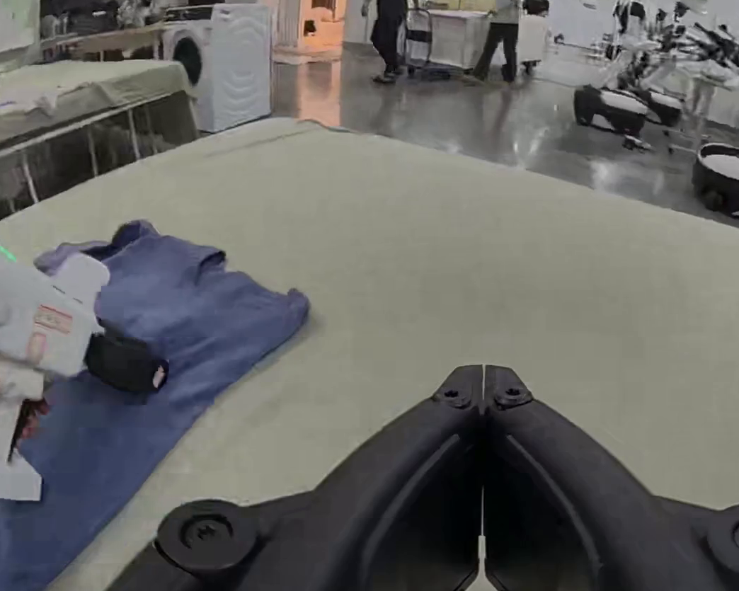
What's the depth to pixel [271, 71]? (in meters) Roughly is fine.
The depth is 2.70m.
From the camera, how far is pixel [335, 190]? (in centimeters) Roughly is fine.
80cm.
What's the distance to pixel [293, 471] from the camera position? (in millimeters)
344mm from the camera.
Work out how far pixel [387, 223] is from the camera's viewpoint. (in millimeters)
Estimated at 691mm.
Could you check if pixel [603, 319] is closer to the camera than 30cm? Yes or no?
no
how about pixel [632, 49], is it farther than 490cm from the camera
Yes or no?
no
